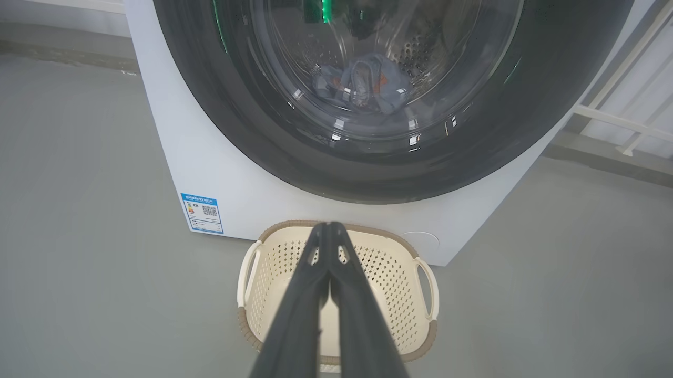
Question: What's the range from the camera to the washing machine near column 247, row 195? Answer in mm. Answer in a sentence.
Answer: The washing machine near column 247, row 195 has a depth from the camera of 453 millimetres.

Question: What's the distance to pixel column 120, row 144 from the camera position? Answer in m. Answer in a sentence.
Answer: From the lens, pixel column 120, row 144 is about 0.706 metres away.

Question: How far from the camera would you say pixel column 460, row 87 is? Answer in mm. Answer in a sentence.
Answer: The distance from the camera to pixel column 460, row 87 is 339 millimetres.

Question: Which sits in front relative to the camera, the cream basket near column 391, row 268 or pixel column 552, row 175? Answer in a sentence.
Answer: Depth-wise, of the cream basket near column 391, row 268 and pixel column 552, row 175, the nearer is the cream basket near column 391, row 268.

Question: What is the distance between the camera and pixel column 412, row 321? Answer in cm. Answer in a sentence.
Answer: The camera is separated from pixel column 412, row 321 by 41.5 centimetres.

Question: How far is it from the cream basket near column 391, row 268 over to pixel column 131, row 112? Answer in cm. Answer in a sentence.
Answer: Pixel column 131, row 112 lies at a distance from the cream basket near column 391, row 268 of about 93.0 centimetres.

